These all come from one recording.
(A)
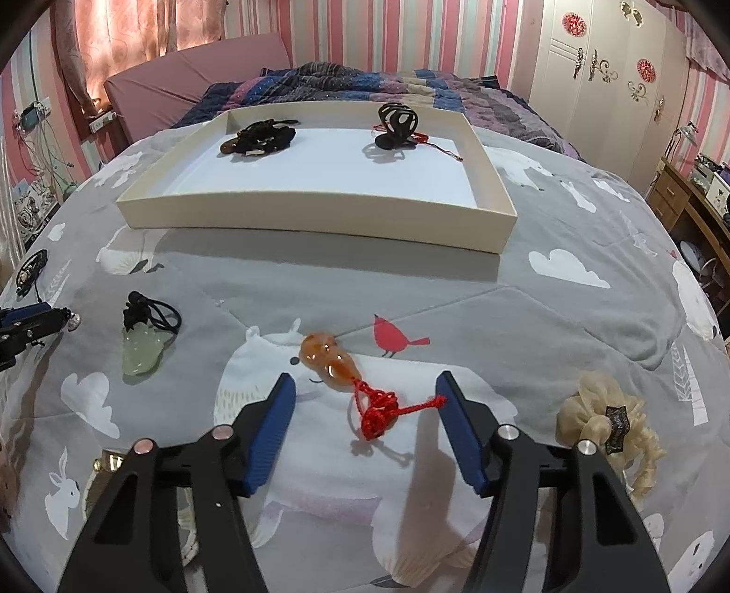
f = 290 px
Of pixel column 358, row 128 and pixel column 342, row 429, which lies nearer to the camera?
pixel column 342, row 429
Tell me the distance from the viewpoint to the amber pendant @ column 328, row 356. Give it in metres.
0.136 metres
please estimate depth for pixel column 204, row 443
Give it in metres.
0.066 metres
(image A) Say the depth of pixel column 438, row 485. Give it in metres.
0.100 metres
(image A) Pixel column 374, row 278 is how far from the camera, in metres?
0.169 metres
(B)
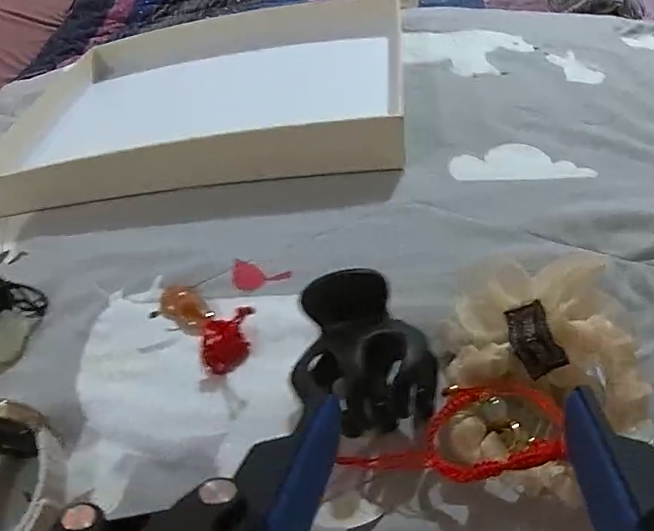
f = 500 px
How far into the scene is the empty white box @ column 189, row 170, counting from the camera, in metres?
0.281 metres
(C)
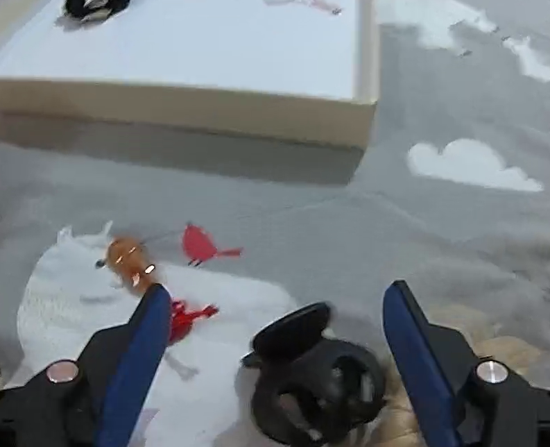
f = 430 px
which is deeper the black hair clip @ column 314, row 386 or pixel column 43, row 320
pixel column 43, row 320
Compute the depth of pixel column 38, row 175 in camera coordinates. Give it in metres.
0.225 metres
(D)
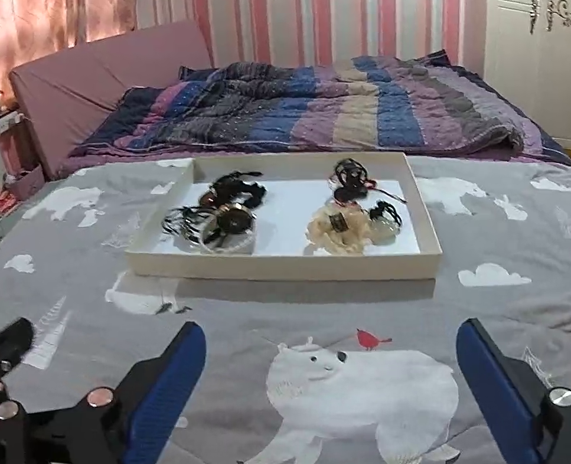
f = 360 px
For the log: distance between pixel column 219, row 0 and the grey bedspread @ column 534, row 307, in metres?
3.230 metres
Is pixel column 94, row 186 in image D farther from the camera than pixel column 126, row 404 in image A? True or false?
true
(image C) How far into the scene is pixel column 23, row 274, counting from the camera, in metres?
0.189 metres
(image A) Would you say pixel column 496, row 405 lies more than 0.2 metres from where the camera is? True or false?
false
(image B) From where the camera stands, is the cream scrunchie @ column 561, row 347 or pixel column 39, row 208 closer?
the cream scrunchie @ column 561, row 347
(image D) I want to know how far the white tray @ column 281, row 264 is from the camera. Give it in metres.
0.349 metres
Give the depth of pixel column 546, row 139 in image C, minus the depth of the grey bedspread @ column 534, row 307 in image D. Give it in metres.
-0.053 metres
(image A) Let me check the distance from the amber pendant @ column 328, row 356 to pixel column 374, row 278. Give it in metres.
0.056 metres
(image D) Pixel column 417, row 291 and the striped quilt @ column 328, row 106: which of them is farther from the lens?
the striped quilt @ column 328, row 106
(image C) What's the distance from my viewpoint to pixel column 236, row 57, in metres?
0.284 metres
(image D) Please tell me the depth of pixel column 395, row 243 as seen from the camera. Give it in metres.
0.396 metres
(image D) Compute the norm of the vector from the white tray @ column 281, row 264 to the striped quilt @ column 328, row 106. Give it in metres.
1.349 metres
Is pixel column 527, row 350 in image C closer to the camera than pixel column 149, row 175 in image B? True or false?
true
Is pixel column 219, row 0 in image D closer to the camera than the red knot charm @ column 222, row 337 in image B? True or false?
false
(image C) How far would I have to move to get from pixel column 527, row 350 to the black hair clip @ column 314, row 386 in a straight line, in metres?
0.101 metres
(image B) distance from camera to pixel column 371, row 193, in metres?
0.260 metres
